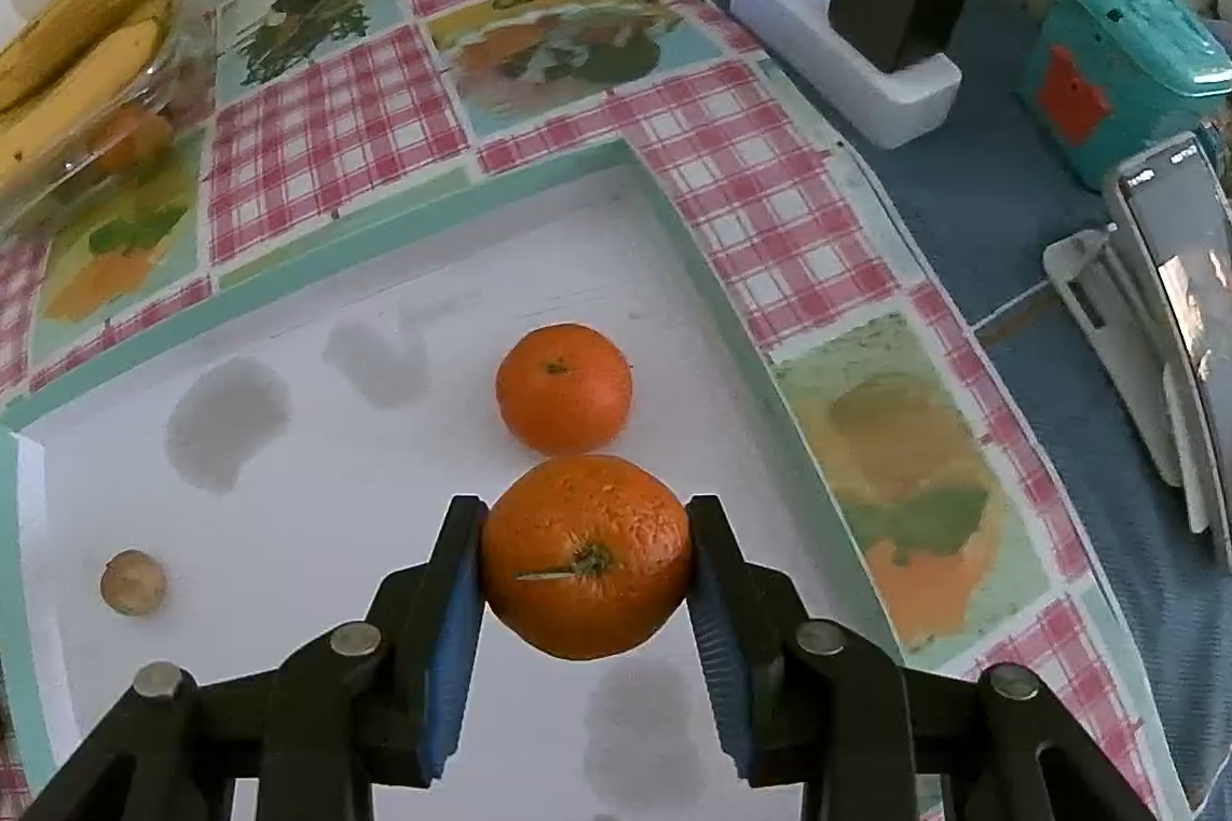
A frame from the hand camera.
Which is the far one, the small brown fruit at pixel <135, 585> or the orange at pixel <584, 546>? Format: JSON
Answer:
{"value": "small brown fruit"}
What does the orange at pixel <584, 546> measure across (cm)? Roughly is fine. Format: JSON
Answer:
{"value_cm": 3}
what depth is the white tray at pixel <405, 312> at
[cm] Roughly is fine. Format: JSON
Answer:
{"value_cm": 23}
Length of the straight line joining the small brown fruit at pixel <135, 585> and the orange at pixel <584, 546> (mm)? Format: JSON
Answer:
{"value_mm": 182}
